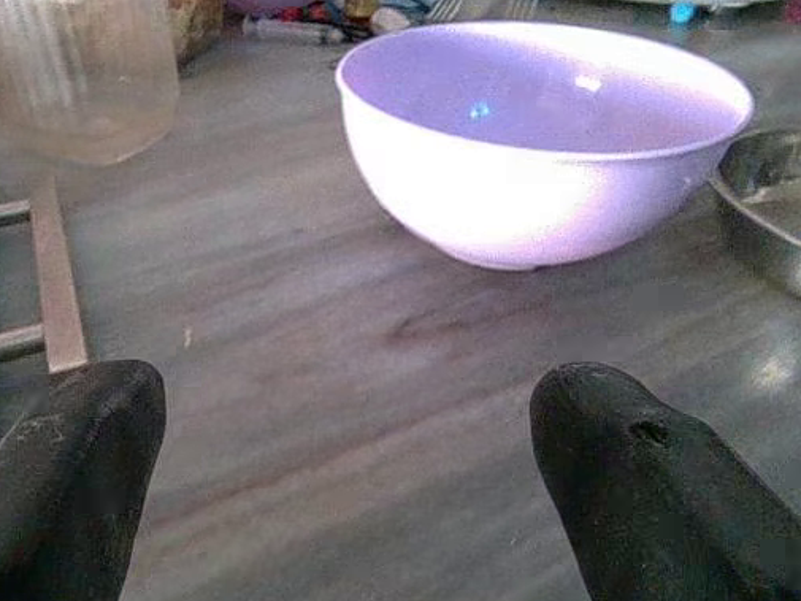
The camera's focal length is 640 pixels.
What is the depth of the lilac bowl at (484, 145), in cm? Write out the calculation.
Physical size ≈ 11.3 cm
Endpoints: (351, 145), (727, 145)
Size in pixels = 727 - 351 = 376 px
Distance = focal length * physical size / size in pixels = 640 * 11.3 / 376 = 19.2 cm
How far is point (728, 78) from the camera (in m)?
0.23
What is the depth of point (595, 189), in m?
0.19
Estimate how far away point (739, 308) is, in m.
0.23
